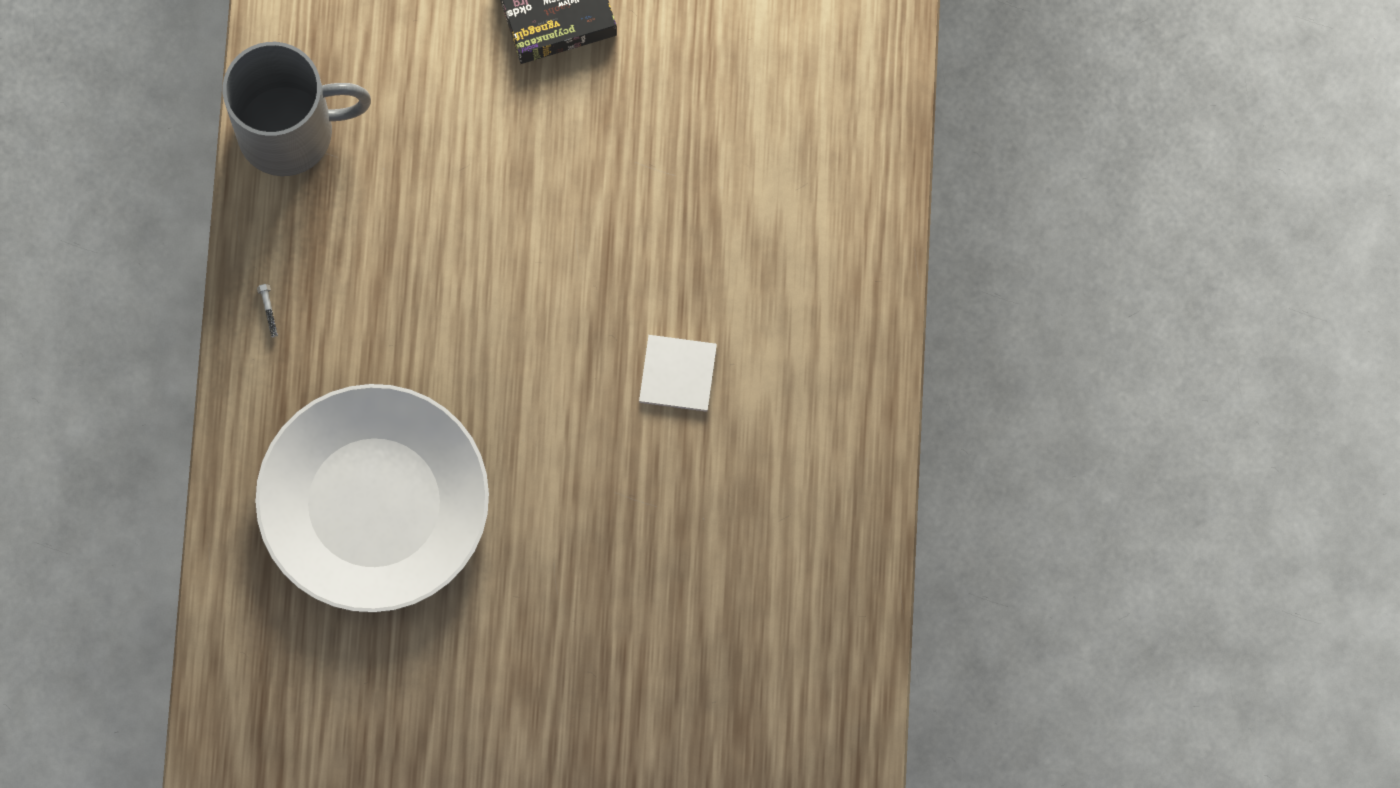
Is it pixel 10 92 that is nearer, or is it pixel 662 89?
pixel 662 89

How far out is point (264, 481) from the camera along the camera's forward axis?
11.054ft

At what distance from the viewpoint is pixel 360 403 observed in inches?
133.46

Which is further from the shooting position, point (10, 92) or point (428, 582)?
point (10, 92)

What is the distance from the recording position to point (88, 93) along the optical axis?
420.4 centimetres

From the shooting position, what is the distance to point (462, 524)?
3.371 metres

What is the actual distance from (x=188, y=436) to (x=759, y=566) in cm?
93.0

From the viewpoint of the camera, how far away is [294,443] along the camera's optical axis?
133.17 inches

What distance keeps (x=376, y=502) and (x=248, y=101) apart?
1.163ft

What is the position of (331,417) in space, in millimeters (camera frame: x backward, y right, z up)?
(-3389, -298, -19)

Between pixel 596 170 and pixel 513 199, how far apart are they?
0.073 meters

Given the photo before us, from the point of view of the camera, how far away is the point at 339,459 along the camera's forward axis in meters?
3.393

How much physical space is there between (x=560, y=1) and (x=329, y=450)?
1.377 feet

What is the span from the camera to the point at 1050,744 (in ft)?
13.317

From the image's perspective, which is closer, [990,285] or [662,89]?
[662,89]

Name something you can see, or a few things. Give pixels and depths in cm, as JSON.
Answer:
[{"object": "bolt", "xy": [268, 308], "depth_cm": 341.9}, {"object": "plate", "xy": [372, 498], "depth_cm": 338.6}]

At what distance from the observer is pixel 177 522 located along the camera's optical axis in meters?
4.103

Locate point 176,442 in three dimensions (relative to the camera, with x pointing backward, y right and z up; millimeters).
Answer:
(-4121, -515, -48)
